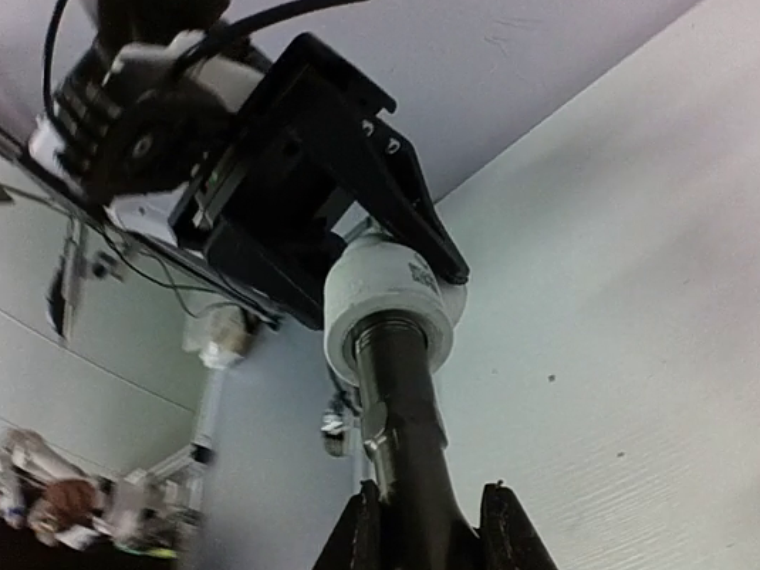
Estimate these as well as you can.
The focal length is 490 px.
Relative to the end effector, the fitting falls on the left.
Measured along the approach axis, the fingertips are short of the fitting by 5 centimetres.
